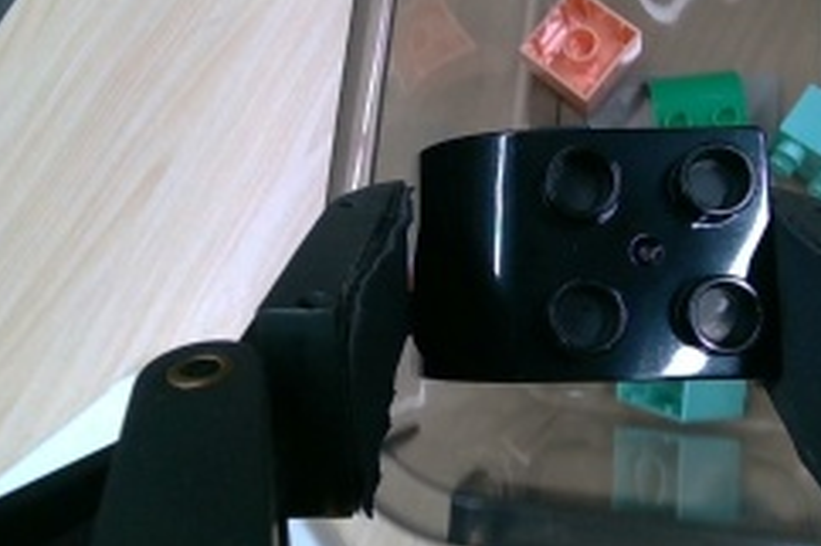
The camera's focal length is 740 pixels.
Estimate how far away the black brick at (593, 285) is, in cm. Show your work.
Physical size: about 3.2 cm
Edges: (591, 129), (595, 380)
Size in pixels = sqrt((595 - 591)^2 + (380 - 129)^2) = 251 px
Depth = focal length * physical size / size in pixels = 740 * 3.2 / 251 = 9.4 cm
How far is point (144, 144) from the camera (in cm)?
31.6
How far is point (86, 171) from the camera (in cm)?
31.8
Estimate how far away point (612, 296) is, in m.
0.093
